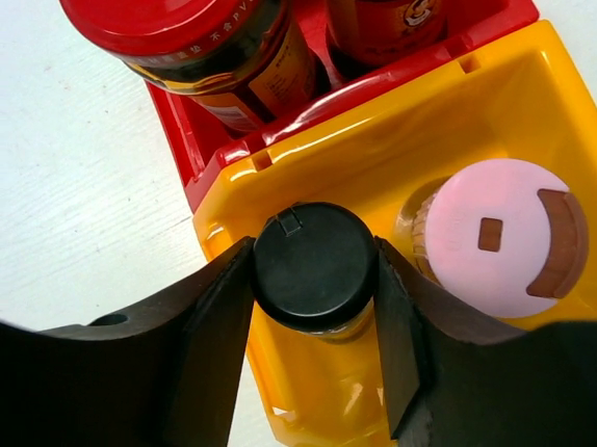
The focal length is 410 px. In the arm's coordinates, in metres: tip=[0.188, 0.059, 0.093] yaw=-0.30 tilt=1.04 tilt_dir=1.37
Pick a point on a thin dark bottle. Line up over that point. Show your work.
Thin dark bottle: at (315, 271)
Spot straight below the gripper: (315, 249)
Error right in the picture ≈ 0.005 m
Error up in the picture ≈ -0.008 m
Picture right, in the arm's axes = (cos(yaw), sin(yaw)) = (cos(-0.30), sin(-0.30)) = (0.955, -0.296)
Picture up, in the arm's axes = (-sin(yaw), cos(yaw)) = (0.296, 0.955)
Move = error right × picture right + error up × picture up = 0.005 × (0.955, -0.296) + (-0.008) × (0.296, 0.955) = (0.002, -0.009) m
New position = tip + move = (0.188, 0.059) + (0.002, -0.009) = (0.190, 0.050) m
Length of the move = √(0.002² + (-0.009)²) = 0.009 m
Lined up to begin with (within 0.02 m)? 0.009 < 0.02, so yes
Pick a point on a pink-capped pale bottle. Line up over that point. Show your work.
Pink-capped pale bottle: at (508, 236)
Spot straight below the gripper: (315, 249)
Error right in the picture ≈ 0.061 m
Error up in the picture ≈ 0.003 m
Picture right, in the arm's axes = (cos(yaw), sin(yaw)) = (cos(-0.30), sin(-0.30)) = (0.955, -0.296)
Picture up, in the arm's axes = (-sin(yaw), cos(yaw)) = (0.296, 0.955)
Move = error right × picture right + error up × picture up = 0.061 × (0.955, -0.296) + 0.003 × (0.296, 0.955) = (0.059, -0.015) m
New position = tip + move = (0.188, 0.059) + (0.059, -0.015) = (0.247, 0.044) m
Length of the move = √(0.059² + (-0.015)²) = 0.061 m
Lined up to begin with (within 0.02 m)? 0.061 ≥ 0.02, so no
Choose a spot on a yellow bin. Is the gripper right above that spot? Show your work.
Yellow bin: at (499, 83)
Spot straight below the gripper: (315, 249)
Error right in the picture ≈ 0.073 m
Error up in the picture ≈ 0.070 m
Picture right, in the arm's axes = (cos(yaw), sin(yaw)) = (cos(-0.30), sin(-0.30)) = (0.955, -0.296)
Picture up, in the arm's axes = (-sin(yaw), cos(yaw)) = (0.296, 0.955)
Move = error right × picture right + error up × picture up = 0.073 × (0.955, -0.296) + 0.070 × (0.296, 0.955) = (0.090, 0.045) m
New position = tip + move = (0.188, 0.059) + (0.090, 0.045) = (0.278, 0.104) m
Length of the move = √(0.090² + 0.045²) = 0.101 m
Lined up (within 0.02 m)? 0.101 ≥ 0.02, so no
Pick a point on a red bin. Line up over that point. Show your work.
Red bin: at (188, 140)
Spot straight below the gripper: (315, 249)
Error right in the picture ≈ -0.076 m
Error up in the picture ≈ 0.056 m
Picture right, in the arm's axes = (cos(yaw), sin(yaw)) = (cos(-0.30), sin(-0.30)) = (0.955, -0.296)
Picture up, in the arm's axes = (-sin(yaw), cos(yaw)) = (0.296, 0.955)
Move = error right × picture right + error up × picture up = -0.076 × (0.955, -0.296) + 0.056 × (0.296, 0.955) = (-0.056, 0.076) m
New position = tip + move = (0.188, 0.059) + (-0.056, 0.076) = (0.132, 0.135) m
Length of the move = √((-0.056)² + 0.076²) = 0.094 m
Lined up to begin with (within 0.02 m)? 0.094 ≥ 0.02, so no
